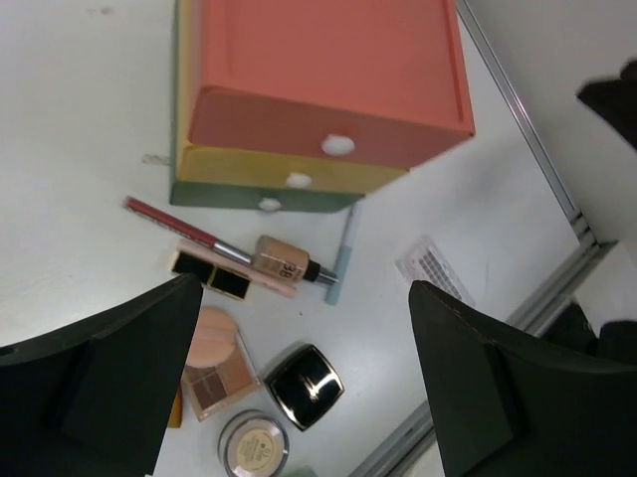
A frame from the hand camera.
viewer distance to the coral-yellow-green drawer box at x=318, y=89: 22.4cm.
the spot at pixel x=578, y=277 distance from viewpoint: 64.2cm.
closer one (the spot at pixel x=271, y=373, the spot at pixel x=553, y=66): The spot at pixel x=271, y=373.
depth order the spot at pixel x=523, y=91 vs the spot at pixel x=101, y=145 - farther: The spot at pixel x=523, y=91.
